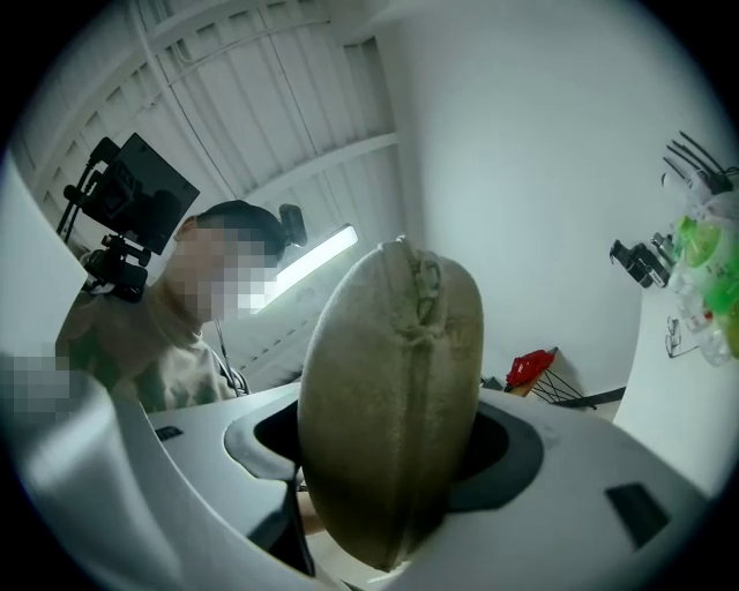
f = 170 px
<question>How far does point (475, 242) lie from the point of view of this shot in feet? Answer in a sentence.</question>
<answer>Point (475, 242) sits about 4.3 ft away.</answer>
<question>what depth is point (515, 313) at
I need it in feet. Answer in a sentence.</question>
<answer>Point (515, 313) sits about 4.4 ft away.</answer>
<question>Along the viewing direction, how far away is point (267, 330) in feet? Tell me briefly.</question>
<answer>Around 6.9 ft.</answer>
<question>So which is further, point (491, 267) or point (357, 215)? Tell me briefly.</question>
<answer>Probably point (357, 215).</answer>
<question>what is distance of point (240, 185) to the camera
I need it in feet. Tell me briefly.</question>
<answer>Around 3.3 ft.</answer>
